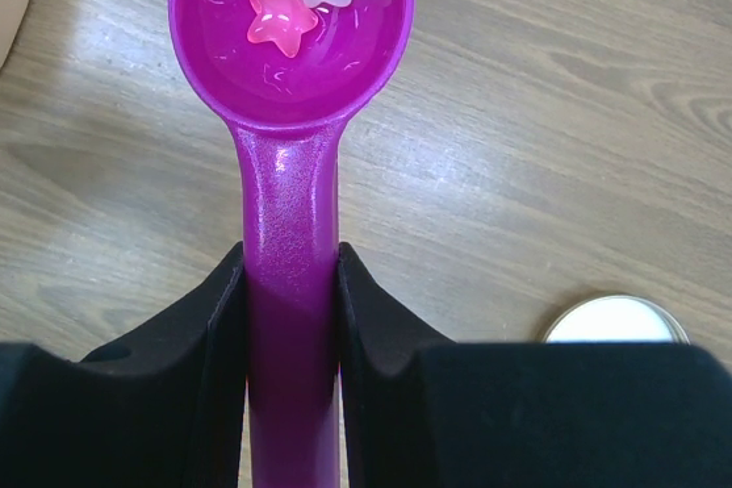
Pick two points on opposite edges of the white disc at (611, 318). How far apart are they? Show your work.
True size ≈ 6.5 cm
Opposite edges: (556, 318), (674, 318)
Size in pixels = 674 - 556 = 118 px
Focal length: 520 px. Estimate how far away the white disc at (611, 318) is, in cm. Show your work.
Distance from the camera = focal length · true size / size in pixels = 520 · 6.5 / 118 = 28.6 cm
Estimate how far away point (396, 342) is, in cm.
8.0
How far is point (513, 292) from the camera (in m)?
0.277
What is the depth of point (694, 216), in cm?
27.6
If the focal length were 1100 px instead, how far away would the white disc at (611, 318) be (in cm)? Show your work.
Distance from the camera = focal length · true size / size in pixels = 1100 · 6.5 / 118 = 60.6 cm
